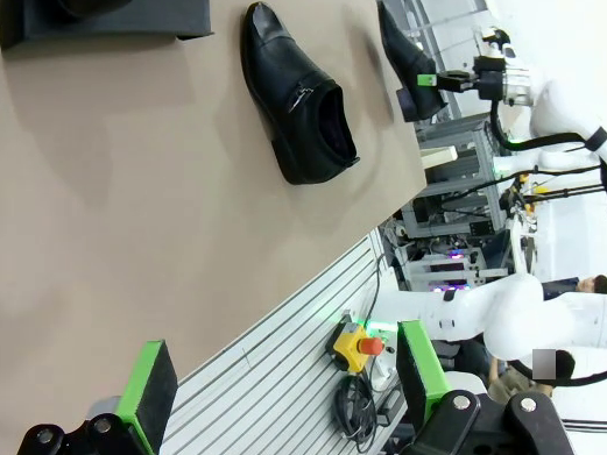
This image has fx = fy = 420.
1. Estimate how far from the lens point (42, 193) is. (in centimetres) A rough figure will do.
32 centimetres
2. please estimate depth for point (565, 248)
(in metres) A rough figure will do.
2.52 metres
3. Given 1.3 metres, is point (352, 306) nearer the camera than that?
yes
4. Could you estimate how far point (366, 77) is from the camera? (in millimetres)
831 millimetres
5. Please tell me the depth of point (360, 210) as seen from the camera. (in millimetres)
752 millimetres
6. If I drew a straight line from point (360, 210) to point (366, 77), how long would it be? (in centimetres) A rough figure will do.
29 centimetres
